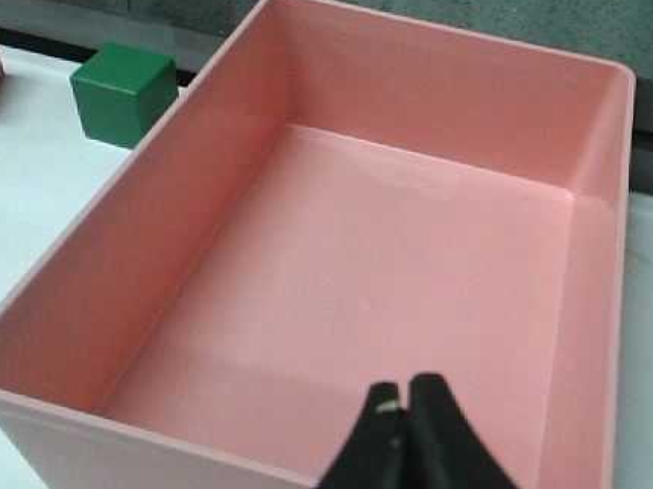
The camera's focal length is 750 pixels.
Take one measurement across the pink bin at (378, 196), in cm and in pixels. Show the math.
Real size ≈ 25.0 cm
Edges: (43, 259), (619, 293)
Size in pixels = √((619 - 43)² + (293 - 259)²) = 577 px
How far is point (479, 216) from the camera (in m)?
0.505
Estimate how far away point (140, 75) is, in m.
0.503
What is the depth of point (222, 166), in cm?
46.0
